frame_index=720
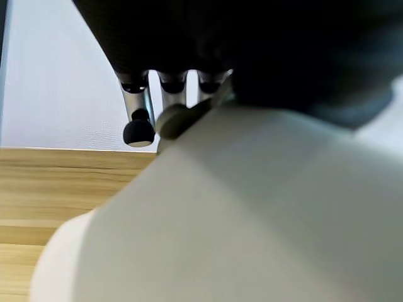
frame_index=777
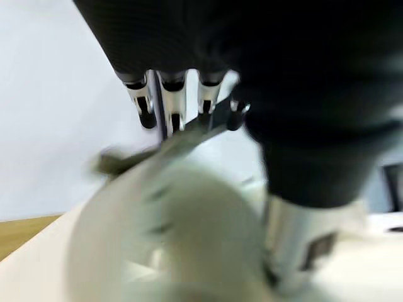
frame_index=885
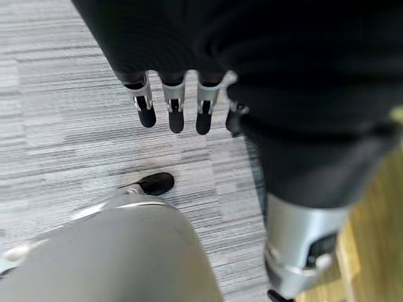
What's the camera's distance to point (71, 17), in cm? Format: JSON {"estimate_cm": 57.9}
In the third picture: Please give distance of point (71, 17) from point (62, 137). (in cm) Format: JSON {"estimate_cm": 36.6}
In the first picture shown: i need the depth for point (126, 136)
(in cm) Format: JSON {"estimate_cm": 9.7}
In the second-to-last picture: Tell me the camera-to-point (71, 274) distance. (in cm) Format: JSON {"estimate_cm": 8.3}
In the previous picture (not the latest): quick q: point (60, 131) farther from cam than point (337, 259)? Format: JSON {"estimate": true}
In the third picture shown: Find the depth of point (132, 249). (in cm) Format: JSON {"estimate_cm": 13.6}
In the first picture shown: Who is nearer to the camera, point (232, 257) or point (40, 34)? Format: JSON {"estimate": "point (232, 257)"}
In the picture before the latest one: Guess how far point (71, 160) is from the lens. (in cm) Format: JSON {"estimate_cm": 16.2}
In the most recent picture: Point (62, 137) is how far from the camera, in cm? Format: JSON {"estimate_cm": 54.5}
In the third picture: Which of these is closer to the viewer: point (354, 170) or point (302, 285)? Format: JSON {"estimate": "point (354, 170)"}
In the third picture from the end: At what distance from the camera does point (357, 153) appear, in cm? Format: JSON {"estimate_cm": 5.3}
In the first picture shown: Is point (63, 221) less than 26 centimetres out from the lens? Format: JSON {"estimate": true}
